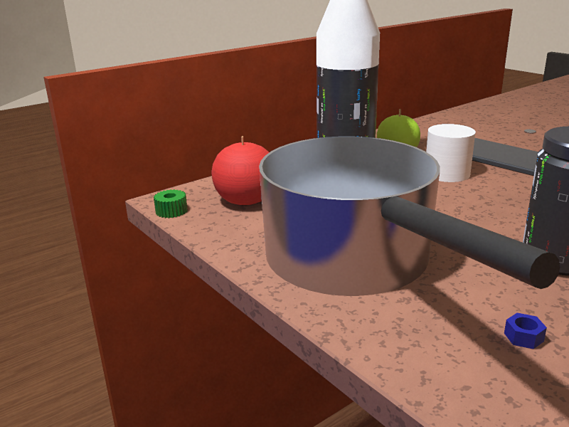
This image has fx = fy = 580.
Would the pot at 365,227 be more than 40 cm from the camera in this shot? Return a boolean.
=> True
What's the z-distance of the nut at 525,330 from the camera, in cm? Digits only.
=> 44.2
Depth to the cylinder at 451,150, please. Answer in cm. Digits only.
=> 72.9
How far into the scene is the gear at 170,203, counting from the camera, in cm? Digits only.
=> 66.3
